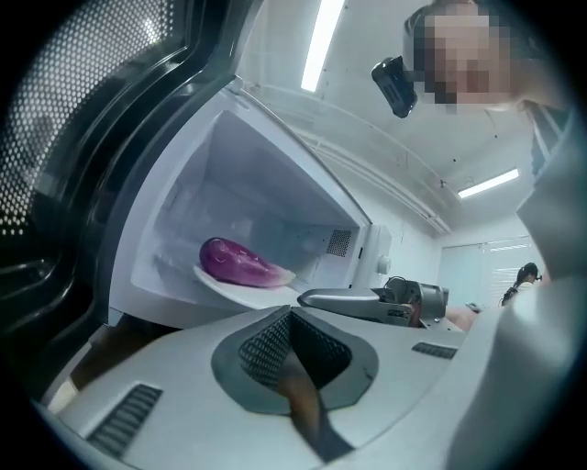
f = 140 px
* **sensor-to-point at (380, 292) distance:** 4.9 inches.
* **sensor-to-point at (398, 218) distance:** 106.9 inches.
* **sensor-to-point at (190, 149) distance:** 3.6 inches.
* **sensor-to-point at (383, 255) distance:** 10.5 inches.
